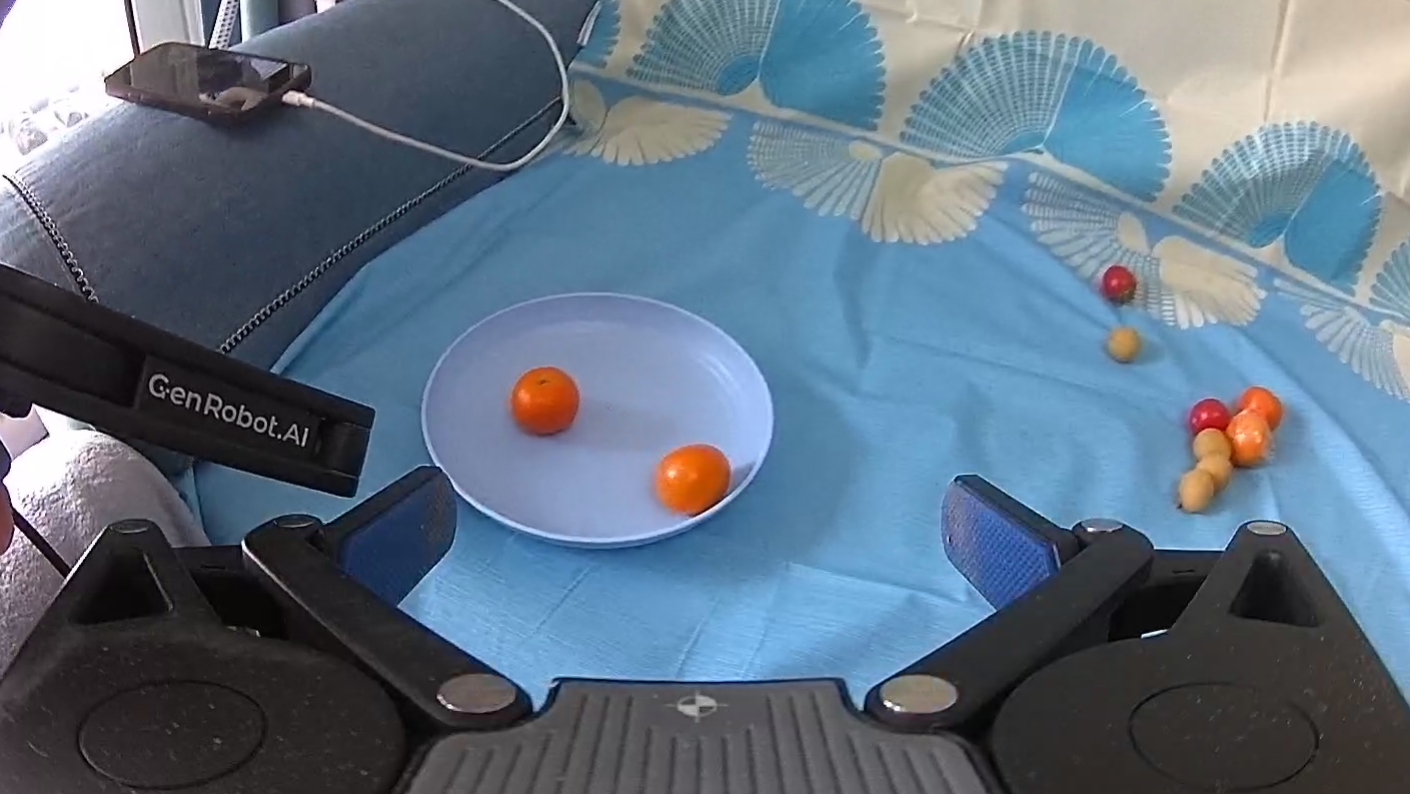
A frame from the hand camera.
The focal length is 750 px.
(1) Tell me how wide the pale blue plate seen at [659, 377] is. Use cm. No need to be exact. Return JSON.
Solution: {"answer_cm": 20}
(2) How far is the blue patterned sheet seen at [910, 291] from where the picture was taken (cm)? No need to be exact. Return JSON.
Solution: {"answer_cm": 57}
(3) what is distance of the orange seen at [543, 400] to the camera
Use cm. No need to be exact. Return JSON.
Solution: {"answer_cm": 41}
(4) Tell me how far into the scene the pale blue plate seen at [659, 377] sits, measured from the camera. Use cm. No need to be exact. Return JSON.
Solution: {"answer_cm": 46}
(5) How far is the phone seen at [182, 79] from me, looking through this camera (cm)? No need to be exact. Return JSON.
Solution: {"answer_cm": 41}
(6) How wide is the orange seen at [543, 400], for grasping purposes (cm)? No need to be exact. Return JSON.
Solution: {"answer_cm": 4}
